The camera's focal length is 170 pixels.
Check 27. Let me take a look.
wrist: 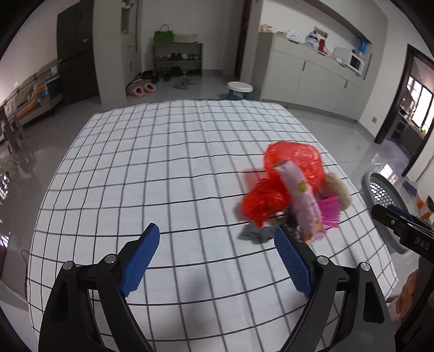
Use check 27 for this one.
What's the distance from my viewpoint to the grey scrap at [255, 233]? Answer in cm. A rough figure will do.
20cm
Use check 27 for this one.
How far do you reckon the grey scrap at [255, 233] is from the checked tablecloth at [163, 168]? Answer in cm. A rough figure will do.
19cm
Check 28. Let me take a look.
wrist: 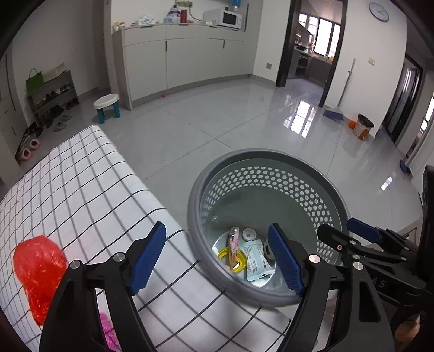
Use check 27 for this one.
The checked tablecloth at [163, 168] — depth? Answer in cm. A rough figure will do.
28cm
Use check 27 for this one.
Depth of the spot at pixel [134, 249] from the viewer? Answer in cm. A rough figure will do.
8cm
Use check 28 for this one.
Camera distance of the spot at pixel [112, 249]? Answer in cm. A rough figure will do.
18cm
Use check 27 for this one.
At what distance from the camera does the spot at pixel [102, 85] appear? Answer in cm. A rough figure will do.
132cm
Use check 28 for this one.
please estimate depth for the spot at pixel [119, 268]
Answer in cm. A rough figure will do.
6cm
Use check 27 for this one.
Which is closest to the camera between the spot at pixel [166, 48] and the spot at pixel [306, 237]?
The spot at pixel [306, 237]
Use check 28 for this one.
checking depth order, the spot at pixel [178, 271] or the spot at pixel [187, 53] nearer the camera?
The spot at pixel [178, 271]
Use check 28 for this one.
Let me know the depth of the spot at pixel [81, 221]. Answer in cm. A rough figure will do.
19cm
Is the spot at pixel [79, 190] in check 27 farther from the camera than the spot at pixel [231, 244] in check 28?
No
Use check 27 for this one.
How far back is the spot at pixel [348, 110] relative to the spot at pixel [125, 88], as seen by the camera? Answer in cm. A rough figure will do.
30cm
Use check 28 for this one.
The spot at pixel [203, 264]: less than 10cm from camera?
No
